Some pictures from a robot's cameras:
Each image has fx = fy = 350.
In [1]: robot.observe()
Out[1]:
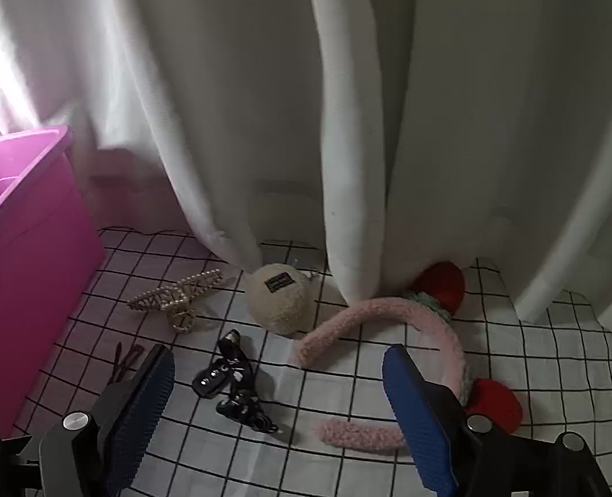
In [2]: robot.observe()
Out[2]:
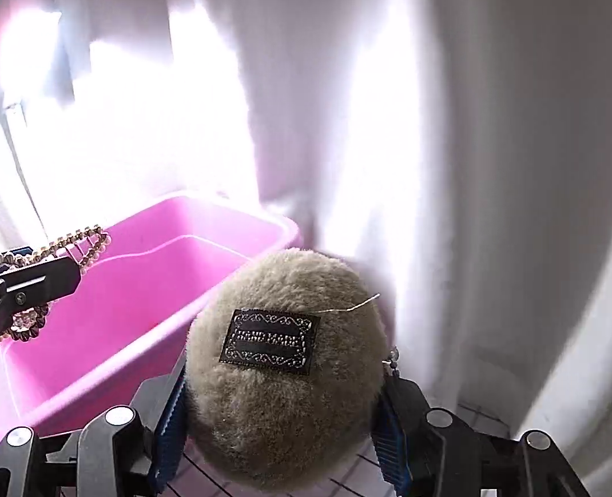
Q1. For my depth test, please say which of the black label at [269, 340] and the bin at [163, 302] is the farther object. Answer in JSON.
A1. {"result": "bin"}

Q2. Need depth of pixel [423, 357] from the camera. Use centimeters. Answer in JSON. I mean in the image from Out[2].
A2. {"result_cm": 28.5}

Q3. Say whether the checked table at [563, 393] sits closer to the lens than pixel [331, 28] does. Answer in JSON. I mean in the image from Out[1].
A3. {"result": false}

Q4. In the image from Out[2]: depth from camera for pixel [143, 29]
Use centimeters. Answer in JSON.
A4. {"result_cm": 33.9}

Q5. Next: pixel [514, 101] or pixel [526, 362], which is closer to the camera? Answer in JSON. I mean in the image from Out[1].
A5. {"result": "pixel [514, 101]"}

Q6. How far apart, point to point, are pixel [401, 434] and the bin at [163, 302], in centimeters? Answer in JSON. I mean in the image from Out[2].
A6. {"result_cm": 48.2}

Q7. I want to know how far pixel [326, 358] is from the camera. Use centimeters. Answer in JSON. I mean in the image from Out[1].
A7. {"result_cm": 32.7}

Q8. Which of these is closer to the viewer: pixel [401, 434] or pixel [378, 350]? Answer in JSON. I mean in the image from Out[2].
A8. {"result": "pixel [401, 434]"}

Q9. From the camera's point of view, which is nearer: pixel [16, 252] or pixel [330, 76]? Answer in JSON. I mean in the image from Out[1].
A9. {"result": "pixel [330, 76]"}

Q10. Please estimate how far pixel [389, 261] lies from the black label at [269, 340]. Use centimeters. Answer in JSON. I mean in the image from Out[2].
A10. {"result_cm": 29.4}

